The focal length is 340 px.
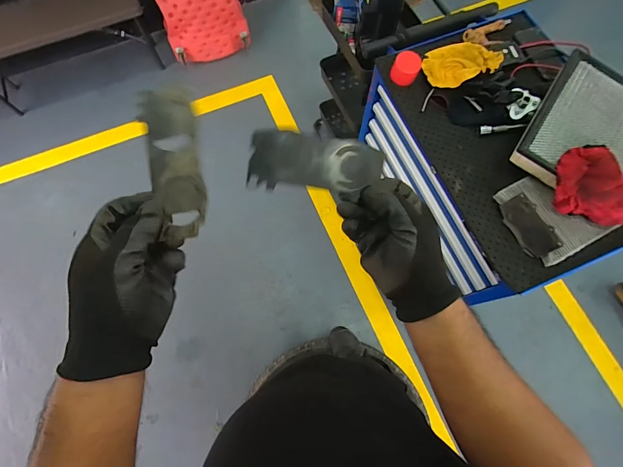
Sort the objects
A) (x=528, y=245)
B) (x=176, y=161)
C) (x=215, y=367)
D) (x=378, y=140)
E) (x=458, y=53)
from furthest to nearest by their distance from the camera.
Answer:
(x=215, y=367), (x=378, y=140), (x=458, y=53), (x=528, y=245), (x=176, y=161)

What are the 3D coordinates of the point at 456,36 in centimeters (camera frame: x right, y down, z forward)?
(40.0, -54.5, 93.9)

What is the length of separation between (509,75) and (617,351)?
172.6 cm

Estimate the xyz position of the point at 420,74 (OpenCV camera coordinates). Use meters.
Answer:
(0.283, -0.415, 0.885)

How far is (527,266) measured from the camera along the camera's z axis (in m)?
0.736

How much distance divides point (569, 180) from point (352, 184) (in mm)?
597

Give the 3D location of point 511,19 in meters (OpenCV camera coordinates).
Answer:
(0.552, -0.593, 0.940)

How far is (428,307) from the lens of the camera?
328mm

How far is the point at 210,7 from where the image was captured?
2.042 metres

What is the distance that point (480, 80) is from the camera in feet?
2.702

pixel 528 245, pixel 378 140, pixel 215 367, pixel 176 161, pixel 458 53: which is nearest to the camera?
pixel 176 161

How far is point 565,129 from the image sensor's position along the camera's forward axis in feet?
2.425

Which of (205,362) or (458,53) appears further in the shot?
(205,362)

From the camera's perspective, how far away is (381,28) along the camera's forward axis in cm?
112.4

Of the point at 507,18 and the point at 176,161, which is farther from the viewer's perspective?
the point at 507,18

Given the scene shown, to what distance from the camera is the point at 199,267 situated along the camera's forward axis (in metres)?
1.666

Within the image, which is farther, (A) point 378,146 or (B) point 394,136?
(A) point 378,146

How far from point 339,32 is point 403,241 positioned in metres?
1.241

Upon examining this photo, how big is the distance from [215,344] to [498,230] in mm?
1345

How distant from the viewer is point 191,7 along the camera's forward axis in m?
2.000

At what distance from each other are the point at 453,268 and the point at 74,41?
8.570 ft

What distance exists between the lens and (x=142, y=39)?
2103mm

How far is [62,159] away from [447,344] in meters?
2.348
